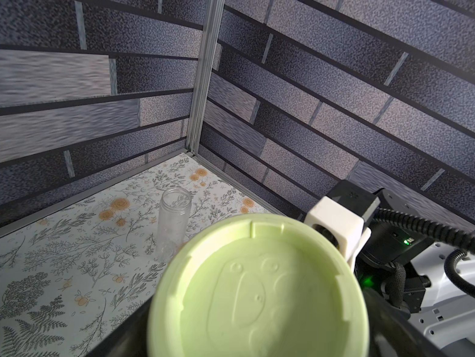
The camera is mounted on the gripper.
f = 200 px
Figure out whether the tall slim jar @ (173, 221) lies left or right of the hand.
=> Left
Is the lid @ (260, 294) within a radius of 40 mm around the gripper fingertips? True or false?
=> True
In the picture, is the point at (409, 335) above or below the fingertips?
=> Below
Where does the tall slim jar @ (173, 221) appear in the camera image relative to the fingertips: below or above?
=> Above
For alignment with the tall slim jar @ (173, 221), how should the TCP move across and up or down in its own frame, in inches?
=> Left: 6.4 in, down: 5.8 in
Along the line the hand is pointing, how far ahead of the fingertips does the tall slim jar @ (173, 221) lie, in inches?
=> About 9.8 in
